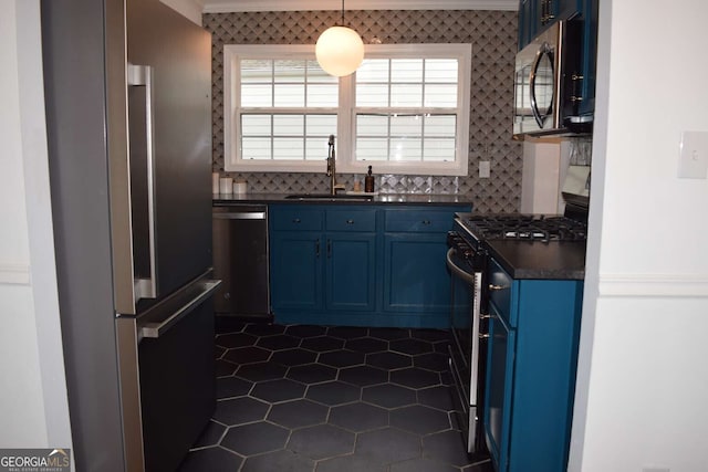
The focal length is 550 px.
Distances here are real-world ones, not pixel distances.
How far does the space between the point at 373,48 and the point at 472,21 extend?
0.80m

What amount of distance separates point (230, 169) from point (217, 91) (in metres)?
0.66

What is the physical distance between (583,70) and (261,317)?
2.72 meters

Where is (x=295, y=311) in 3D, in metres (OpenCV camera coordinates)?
(-0.42, 0.54, 3.96)

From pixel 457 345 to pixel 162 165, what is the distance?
1568 mm

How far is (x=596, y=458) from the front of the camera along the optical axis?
1.58 metres

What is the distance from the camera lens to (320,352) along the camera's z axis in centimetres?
345

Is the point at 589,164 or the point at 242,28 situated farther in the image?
the point at 242,28

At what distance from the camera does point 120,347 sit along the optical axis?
5.49ft

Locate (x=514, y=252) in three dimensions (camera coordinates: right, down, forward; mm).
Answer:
(566, 58, 1930)

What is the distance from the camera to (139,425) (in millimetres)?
1752

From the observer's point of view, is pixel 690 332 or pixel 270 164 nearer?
pixel 690 332

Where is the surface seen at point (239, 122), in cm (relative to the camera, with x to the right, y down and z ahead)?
(-96, -95, 460)

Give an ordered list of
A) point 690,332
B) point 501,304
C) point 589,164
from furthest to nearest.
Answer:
point 589,164 > point 501,304 > point 690,332

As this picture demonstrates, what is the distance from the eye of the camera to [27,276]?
1.63m

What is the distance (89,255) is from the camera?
1.63 metres

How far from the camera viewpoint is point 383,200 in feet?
12.6

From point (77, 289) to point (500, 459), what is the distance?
58.0 inches

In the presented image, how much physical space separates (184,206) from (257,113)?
271 cm

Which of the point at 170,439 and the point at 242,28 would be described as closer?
the point at 170,439

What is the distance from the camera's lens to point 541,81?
2291 millimetres

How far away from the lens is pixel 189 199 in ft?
6.87

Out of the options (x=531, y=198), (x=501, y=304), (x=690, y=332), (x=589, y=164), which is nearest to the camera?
(x=690, y=332)
